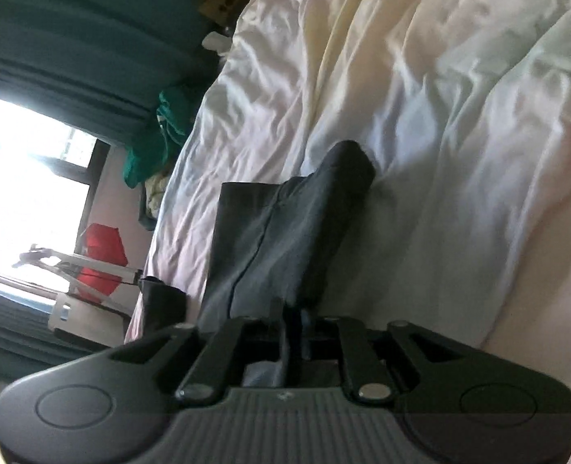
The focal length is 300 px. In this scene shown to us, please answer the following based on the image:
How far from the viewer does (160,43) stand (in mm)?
1435

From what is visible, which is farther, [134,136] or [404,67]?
[134,136]

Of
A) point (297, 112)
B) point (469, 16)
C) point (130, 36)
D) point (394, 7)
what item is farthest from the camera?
point (130, 36)

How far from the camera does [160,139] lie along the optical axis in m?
1.496

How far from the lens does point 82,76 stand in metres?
1.300

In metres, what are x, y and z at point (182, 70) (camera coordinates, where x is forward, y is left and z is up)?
(1.545, 0.606, 0.952)

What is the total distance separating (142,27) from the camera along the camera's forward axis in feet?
4.477

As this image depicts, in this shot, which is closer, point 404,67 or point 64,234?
point 404,67

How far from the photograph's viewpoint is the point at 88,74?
51.82 inches

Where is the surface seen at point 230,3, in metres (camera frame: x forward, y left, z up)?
(1.279, 0.299, 1.229)

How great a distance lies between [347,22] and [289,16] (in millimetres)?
177

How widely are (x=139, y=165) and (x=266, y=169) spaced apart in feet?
4.407

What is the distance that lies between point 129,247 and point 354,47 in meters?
1.844

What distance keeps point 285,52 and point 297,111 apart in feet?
0.489

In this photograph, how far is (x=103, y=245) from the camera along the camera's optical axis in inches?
52.59

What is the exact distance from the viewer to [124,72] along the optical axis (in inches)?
55.34

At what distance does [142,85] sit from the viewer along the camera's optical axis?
1472mm

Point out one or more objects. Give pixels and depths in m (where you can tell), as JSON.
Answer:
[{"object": "metal stand", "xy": [98, 265], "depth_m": 1.153}, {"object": "rumpled white bed sheet", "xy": [466, 143]}]
